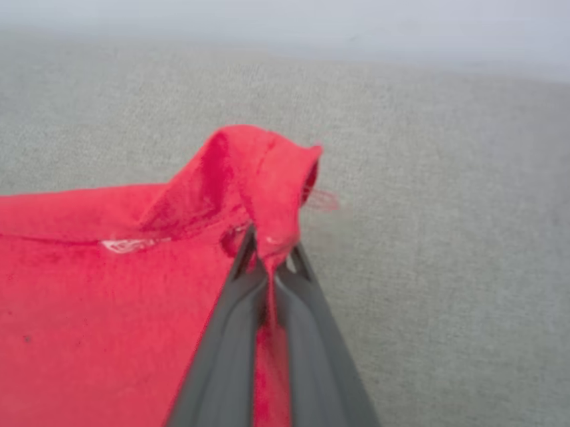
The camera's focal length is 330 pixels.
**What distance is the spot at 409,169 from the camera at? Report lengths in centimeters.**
Somewhere near 25.8 cm.

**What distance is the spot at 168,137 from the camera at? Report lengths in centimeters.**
Somewhere near 28.0 cm.

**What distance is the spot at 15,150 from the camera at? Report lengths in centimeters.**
Somewhere near 28.1 cm.

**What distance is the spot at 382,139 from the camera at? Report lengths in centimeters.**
Somewhere near 27.3 cm.

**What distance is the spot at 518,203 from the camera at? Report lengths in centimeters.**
Somewhere near 24.4 cm.

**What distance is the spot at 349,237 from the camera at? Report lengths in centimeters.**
Somewhere near 23.2 cm.

